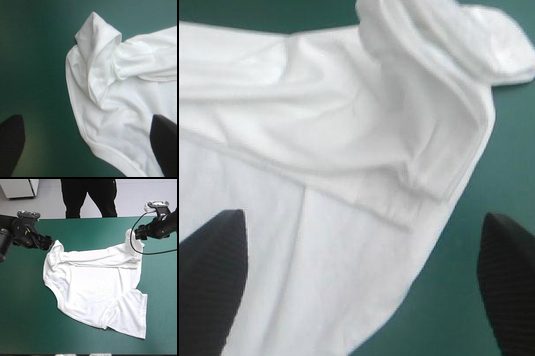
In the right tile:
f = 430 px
Input: From the wrist camera, does the small roll @ column 448, row 26 show up left or right of the gripper?
Output: Right
Input: camera to the small roll @ column 448, row 26 distance pls
I need it in centimetres.
Output: 34.1 centimetres
Input: Vertically, in the tool's frame, how far is it from the tool tip's line to the small roll @ column 448, row 26 (centimetres)?
Output: Up: 2.7 centimetres
